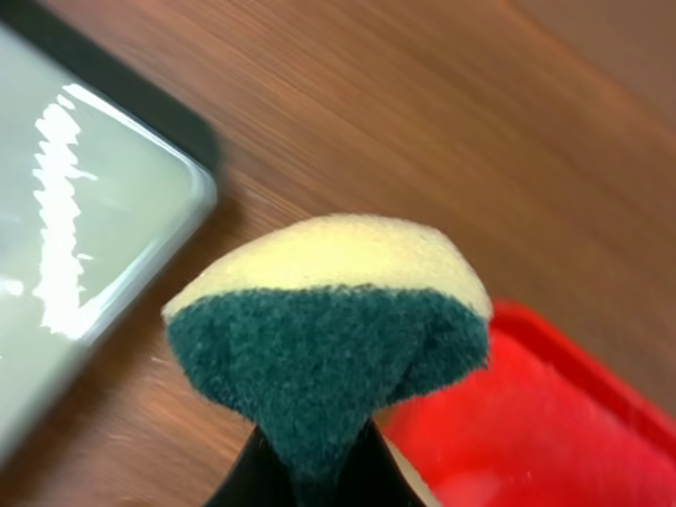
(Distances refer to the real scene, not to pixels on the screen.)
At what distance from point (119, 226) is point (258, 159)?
86 millimetres

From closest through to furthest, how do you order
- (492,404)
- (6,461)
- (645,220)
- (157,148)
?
(6,461) → (157,148) → (492,404) → (645,220)

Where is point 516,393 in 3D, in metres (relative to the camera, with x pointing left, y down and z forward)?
(-0.104, 0.082, 0.272)

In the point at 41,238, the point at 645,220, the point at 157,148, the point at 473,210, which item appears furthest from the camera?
the point at 645,220

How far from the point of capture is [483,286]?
0.287 meters

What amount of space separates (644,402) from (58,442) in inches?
12.68

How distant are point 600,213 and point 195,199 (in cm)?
27.6

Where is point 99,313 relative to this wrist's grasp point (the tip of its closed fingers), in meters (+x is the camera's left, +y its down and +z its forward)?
(0.112, -0.005, 0.122)

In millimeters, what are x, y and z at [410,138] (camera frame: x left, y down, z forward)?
(-47, -75, 300)

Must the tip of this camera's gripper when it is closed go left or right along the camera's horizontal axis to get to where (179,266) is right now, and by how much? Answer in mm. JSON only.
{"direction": "left", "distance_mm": 79}

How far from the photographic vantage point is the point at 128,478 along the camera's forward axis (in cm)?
20.7

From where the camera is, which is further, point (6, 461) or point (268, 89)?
point (268, 89)

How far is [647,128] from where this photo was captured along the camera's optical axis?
1.196 feet

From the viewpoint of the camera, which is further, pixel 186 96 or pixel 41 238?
pixel 186 96

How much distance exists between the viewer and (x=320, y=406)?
6.5 centimetres

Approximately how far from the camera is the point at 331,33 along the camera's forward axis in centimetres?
30.5

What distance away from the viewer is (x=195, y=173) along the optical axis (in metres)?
0.247

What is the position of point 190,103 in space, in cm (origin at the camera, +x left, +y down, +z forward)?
(8.6, -8.8, 26.3)

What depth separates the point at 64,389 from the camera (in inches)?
8.17

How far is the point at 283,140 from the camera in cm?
27.5

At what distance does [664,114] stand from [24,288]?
0.450 meters

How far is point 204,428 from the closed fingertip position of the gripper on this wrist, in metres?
0.150

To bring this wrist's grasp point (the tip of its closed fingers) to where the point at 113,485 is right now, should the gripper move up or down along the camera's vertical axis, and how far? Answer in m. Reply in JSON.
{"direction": "down", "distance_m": 0.073}

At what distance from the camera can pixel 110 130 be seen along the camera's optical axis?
241 mm

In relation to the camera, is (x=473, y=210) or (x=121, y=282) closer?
(x=121, y=282)

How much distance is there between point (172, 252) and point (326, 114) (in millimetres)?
128

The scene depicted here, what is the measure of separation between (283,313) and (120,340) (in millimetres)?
191
